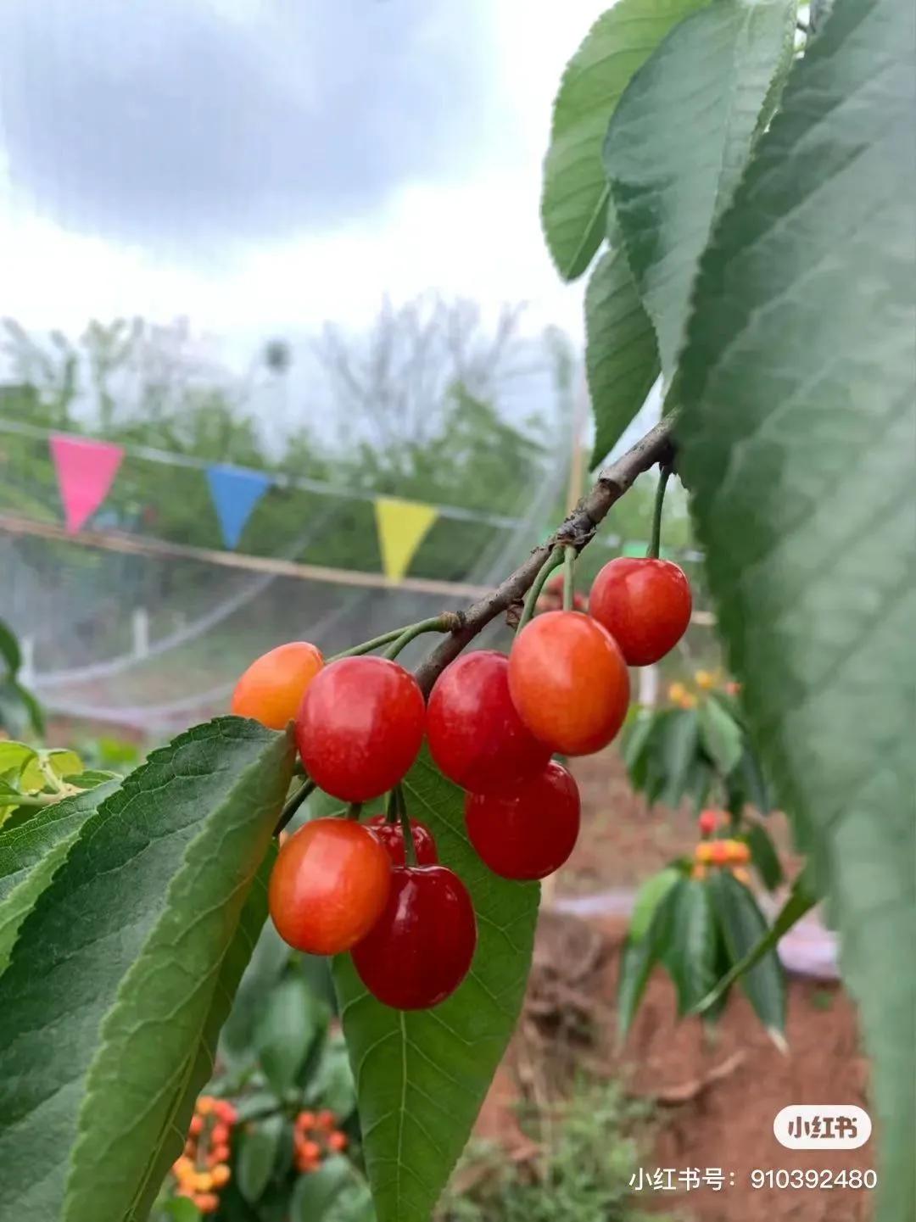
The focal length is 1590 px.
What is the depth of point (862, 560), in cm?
15.9
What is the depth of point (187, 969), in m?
0.193
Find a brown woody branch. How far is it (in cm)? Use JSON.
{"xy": [561, 535], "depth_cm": 23.2}
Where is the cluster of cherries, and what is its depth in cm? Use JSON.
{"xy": [467, 748], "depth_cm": 21.9}
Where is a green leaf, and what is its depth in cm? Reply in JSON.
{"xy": [616, 351], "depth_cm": 29.6}
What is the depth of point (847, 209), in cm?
17.6
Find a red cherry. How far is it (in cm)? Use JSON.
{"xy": [360, 728], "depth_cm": 21.1}
